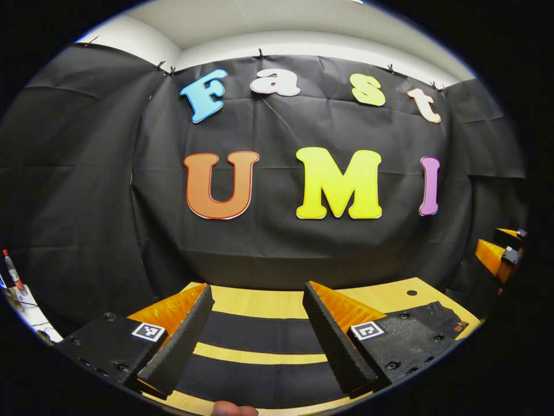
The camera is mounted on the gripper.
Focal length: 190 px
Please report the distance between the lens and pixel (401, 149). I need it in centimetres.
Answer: 66.3 cm or so.
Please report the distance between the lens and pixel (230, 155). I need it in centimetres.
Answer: 68.9 cm or so.
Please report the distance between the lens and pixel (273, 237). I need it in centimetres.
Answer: 68.1 cm or so.
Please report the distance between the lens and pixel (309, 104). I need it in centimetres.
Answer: 68.1 cm or so.
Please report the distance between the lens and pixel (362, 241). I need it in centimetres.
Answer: 67.3 cm or so.
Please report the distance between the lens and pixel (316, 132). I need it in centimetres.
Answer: 68.2 cm or so.
